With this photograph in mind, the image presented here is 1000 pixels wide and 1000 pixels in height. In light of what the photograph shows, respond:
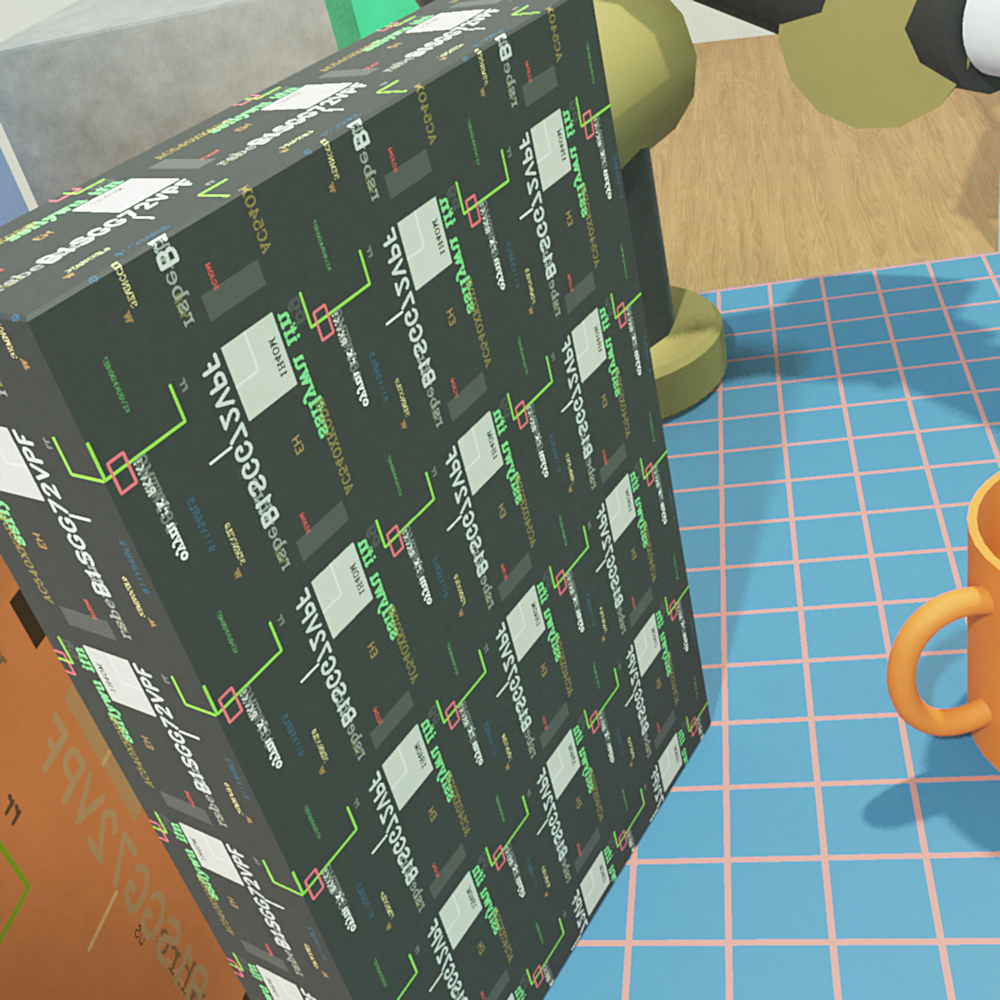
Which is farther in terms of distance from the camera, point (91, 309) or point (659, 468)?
point (659, 468)

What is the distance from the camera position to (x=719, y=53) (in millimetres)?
3549

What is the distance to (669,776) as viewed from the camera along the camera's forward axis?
465 millimetres

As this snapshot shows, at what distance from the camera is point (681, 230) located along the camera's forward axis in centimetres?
250.0

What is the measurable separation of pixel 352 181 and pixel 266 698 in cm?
11.9

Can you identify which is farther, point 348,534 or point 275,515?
point 348,534

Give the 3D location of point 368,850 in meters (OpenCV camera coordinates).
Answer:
(-0.034, 0.092, 0.310)

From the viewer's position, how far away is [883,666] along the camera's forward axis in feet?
1.64

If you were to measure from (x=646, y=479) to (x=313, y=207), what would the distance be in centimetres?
18.6

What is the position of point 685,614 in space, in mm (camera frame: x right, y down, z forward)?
(71, 44, 454)

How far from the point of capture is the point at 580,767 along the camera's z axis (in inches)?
15.81

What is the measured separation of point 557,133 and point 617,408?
93mm

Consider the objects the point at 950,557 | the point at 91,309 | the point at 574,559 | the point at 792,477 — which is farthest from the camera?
the point at 792,477

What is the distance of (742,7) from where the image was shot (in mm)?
639

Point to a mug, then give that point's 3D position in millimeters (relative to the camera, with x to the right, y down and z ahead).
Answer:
[978, 638], at (172, 50, 425)

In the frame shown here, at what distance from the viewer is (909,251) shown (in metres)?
2.19

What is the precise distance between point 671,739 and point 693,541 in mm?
158

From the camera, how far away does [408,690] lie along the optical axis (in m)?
0.31
